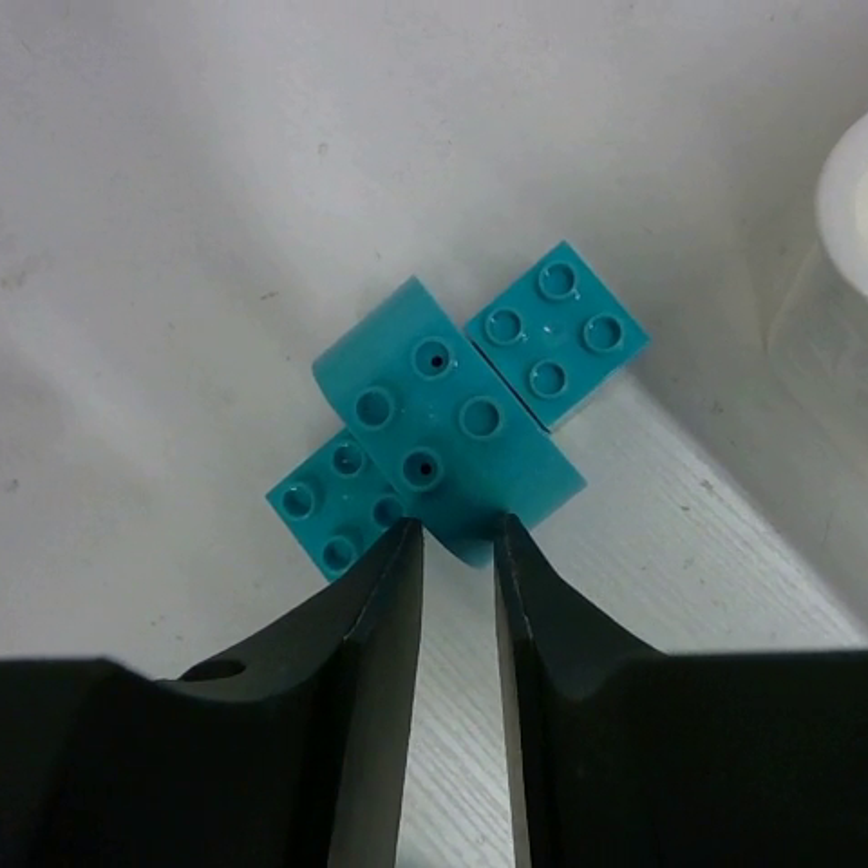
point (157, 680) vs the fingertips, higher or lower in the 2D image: lower
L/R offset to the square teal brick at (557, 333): right by 1 in
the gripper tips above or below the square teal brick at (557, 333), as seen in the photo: below
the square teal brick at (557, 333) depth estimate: 6 in
